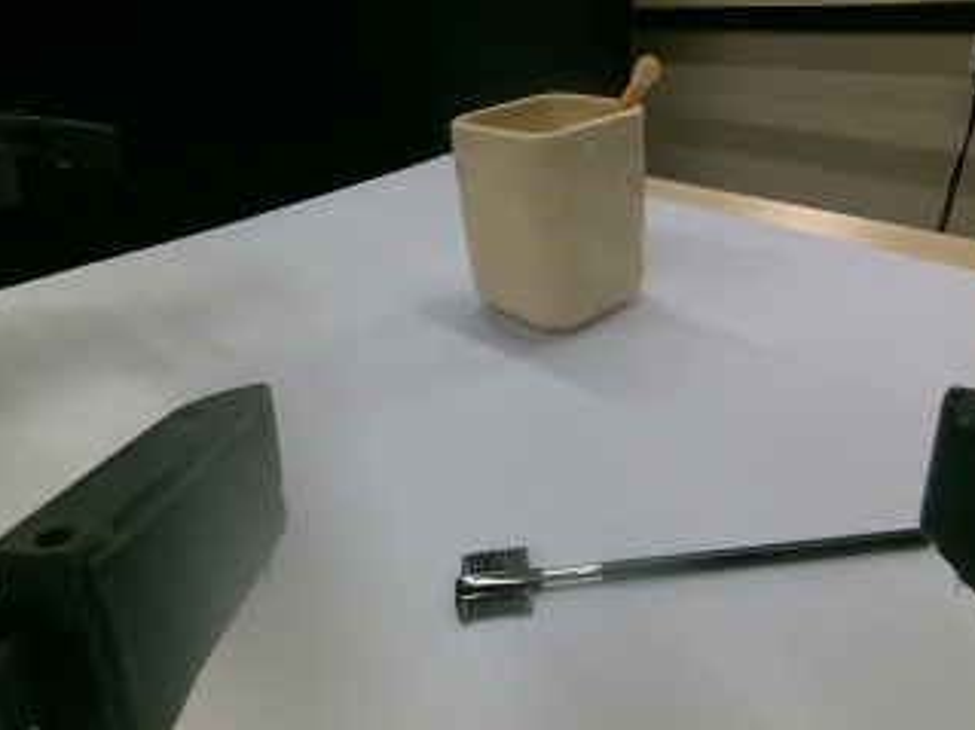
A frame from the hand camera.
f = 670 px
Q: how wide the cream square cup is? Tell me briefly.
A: Approximately 98 mm.
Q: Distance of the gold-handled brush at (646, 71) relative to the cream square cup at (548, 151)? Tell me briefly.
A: Around 73 mm, point to point.
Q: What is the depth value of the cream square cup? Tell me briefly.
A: 310 mm or so.
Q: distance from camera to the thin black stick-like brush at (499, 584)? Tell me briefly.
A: Roughly 221 mm.
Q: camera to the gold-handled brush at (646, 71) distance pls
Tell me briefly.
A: Somewhere near 333 mm.
